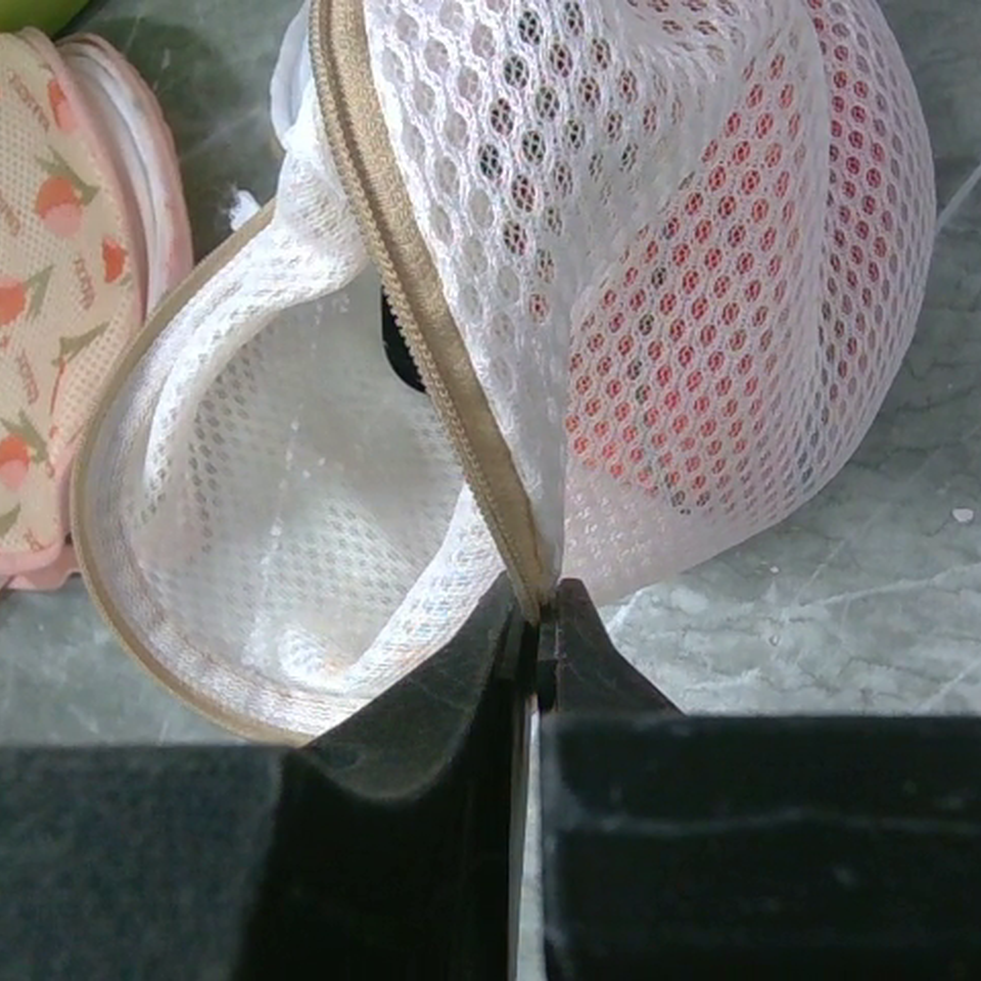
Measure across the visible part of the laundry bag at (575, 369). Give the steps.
True span ~ 17.3 cm
Endpoints: (119, 369), (896, 369)
Span in pixels = 896 - 119 = 777 px
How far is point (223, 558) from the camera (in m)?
0.21
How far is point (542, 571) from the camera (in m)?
0.12
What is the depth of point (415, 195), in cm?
10.1
